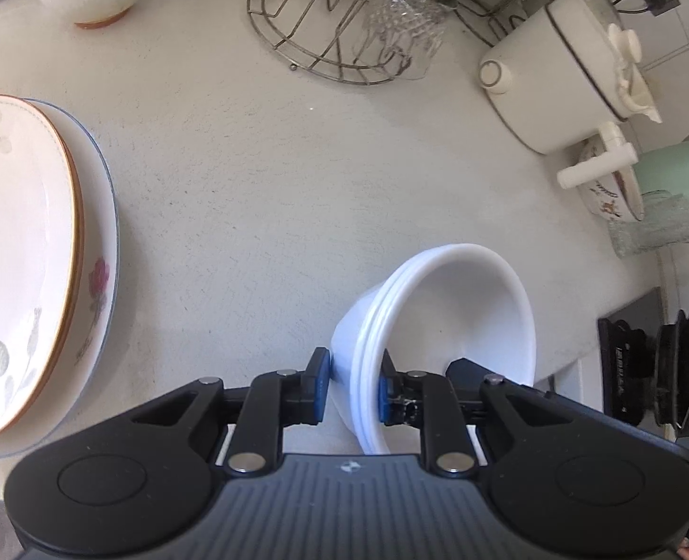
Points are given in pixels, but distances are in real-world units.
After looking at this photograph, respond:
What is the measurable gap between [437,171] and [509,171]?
118mm

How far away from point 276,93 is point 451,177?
0.170 meters

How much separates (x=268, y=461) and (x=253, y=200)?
0.186 meters

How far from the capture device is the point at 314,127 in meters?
0.250

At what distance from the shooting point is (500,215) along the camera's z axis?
33.0cm

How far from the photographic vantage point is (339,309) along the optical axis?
23.3 centimetres

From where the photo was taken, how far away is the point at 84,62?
173 millimetres

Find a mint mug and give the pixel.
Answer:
[678, 185]

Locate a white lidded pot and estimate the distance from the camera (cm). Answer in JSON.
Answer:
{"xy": [560, 77], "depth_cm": 28.0}

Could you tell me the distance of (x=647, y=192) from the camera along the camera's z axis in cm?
45.3

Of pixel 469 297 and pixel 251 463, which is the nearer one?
pixel 251 463

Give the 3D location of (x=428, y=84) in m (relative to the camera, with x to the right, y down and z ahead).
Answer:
(0.086, -0.202, 0.322)

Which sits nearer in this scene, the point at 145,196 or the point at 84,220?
the point at 84,220

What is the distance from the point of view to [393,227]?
265 millimetres

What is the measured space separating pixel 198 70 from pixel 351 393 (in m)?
0.243

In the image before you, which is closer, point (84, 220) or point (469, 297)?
point (84, 220)

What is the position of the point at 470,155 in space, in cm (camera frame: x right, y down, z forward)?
(12.5, -12.4, 32.6)

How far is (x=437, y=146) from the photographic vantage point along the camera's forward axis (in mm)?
306

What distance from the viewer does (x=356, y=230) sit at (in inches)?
9.85

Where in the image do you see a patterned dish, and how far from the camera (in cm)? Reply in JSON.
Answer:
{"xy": [608, 189], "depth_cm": 38.0}
